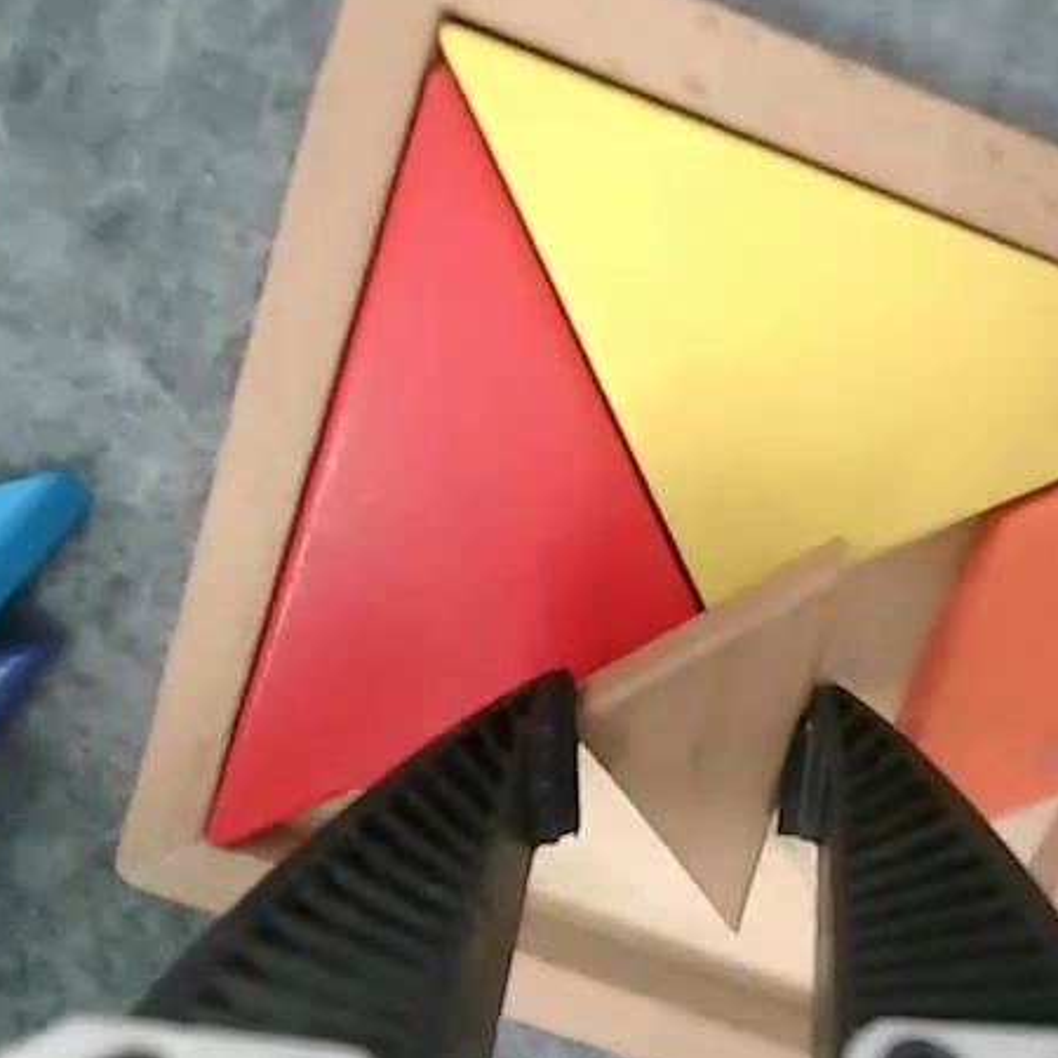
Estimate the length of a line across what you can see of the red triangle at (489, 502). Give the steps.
True size ≈ 4.5 cm
Edge pixels: (316, 452), (677, 558)
Size in the image = sqrt((677 - 316)^2 + (558 - 452)^2) = 376 px
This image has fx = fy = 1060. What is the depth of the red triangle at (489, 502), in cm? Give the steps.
Distance from the camera = focal length * true size / size in the image = 1060 * 4.5 / 376 = 12.7 cm
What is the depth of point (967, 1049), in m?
0.074
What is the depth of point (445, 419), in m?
0.126
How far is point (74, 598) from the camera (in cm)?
14.4
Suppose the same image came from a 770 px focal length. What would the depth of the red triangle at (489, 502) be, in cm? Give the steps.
Distance from the camera = focal length * true size / size in the image = 770 * 4.5 / 376 = 9.2 cm
